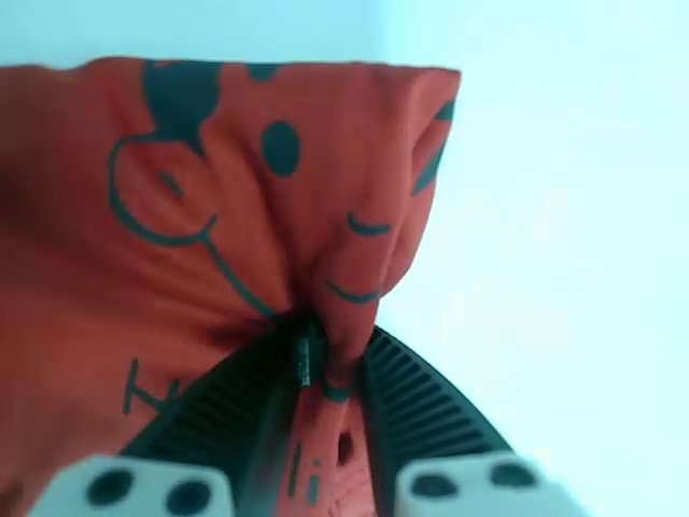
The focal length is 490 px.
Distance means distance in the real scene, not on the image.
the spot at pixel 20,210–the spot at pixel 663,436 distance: 22 cm
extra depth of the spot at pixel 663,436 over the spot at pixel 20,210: 6 cm
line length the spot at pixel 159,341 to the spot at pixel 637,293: 15 cm
